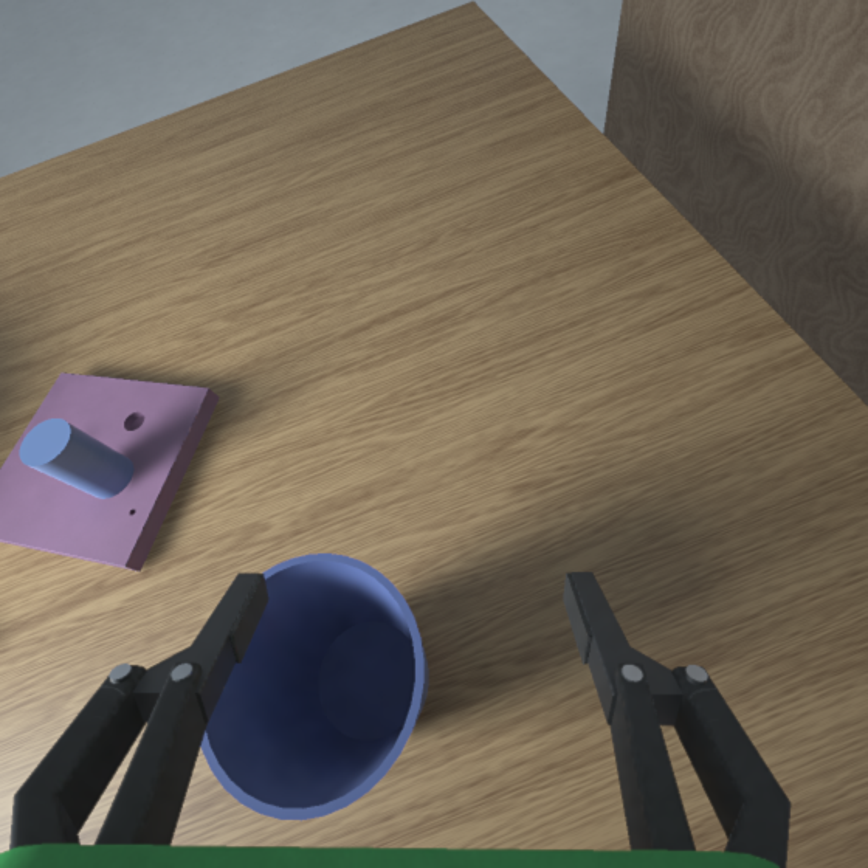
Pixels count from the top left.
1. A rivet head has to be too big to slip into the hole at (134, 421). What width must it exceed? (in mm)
approx. 15 millimeters
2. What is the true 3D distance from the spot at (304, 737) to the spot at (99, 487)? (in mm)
approx. 196 millimeters
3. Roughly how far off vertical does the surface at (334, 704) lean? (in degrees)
approx. 90°
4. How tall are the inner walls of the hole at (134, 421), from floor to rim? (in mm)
approx. 7 millimeters
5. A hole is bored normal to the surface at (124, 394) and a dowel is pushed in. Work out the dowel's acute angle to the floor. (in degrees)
approx. 90°
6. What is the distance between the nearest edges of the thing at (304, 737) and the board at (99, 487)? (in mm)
approx. 126 millimeters
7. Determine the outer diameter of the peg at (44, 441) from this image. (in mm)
approx. 30 millimeters
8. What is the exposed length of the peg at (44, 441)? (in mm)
approx. 51 millimeters
